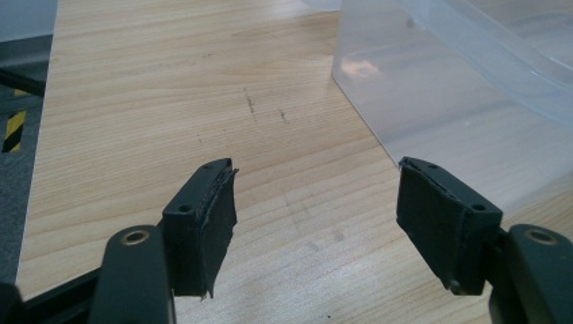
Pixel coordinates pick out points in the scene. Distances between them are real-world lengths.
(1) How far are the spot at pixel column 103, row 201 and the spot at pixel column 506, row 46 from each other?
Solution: ~8.4 inches
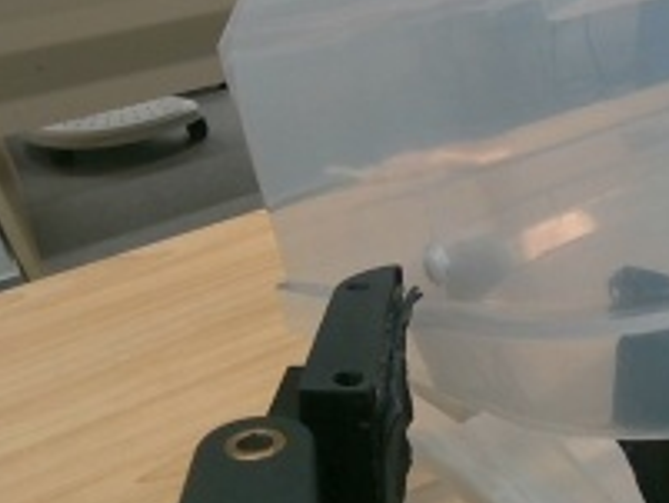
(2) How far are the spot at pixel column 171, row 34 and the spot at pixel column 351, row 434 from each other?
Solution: ~53.9 inches
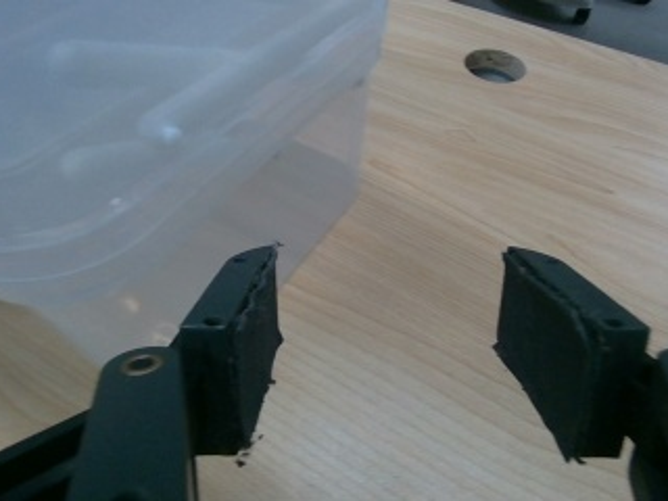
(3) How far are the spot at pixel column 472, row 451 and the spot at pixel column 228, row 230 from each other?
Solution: ~5.3 inches
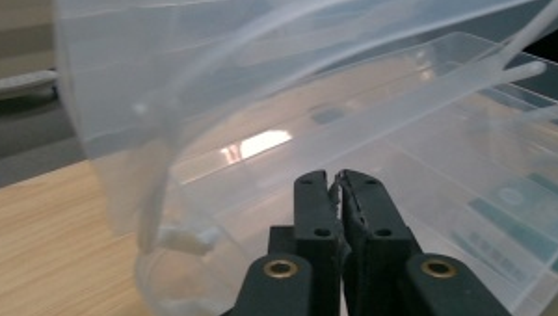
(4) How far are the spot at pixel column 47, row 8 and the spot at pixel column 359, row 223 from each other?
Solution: ~53.8 inches
